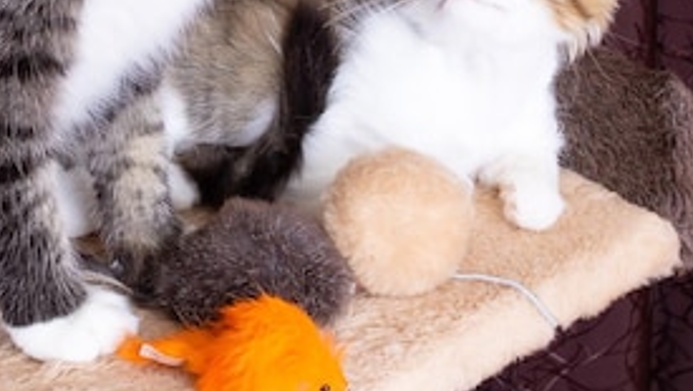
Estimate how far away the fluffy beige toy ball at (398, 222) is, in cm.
119.9
